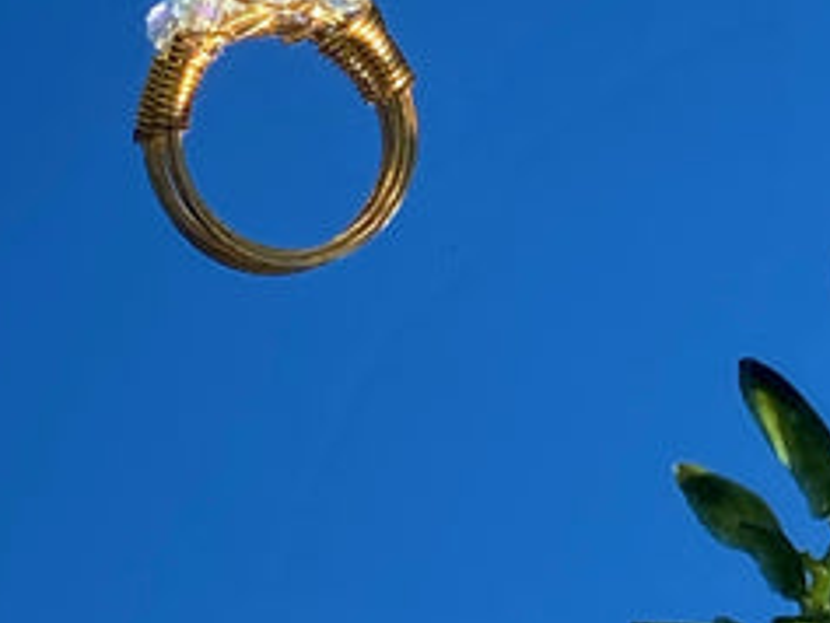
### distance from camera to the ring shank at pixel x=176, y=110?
About 266 mm

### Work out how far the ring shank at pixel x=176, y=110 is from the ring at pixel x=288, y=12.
About 12 mm

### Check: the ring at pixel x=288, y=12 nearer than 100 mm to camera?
No

